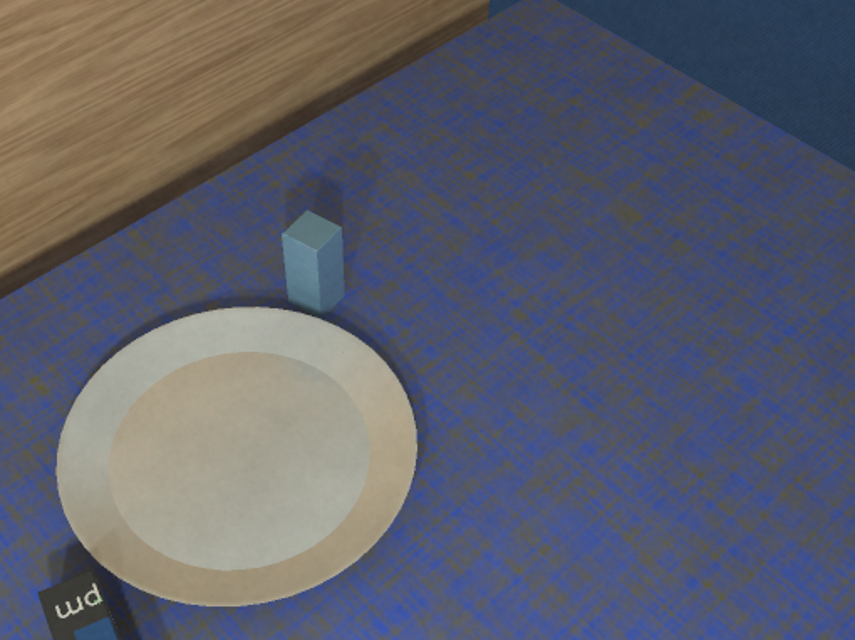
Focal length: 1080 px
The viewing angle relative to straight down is 41°.
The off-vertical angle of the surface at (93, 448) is 67°.
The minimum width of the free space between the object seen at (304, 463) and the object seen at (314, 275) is 1.2 centimetres.
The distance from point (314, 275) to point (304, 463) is 13.6 centimetres.
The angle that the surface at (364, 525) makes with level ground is 23°.
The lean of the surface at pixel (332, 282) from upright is 0°.
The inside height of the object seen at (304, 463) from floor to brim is 1.3 centimetres.
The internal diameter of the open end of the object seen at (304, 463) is 23.2 centimetres.
